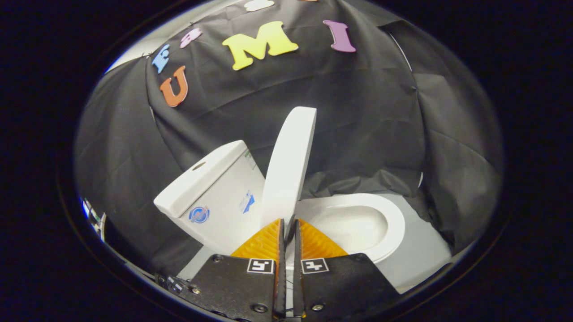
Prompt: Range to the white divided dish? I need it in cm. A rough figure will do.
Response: The camera can't see the white divided dish from here.

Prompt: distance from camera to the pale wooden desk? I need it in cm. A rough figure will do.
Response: There isn't a pale wooden desk in this view.

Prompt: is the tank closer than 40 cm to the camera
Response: yes

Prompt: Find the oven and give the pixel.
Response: I can't answer that: there isn't an oven in the photo.

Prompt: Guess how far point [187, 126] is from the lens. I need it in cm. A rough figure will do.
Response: 92 cm

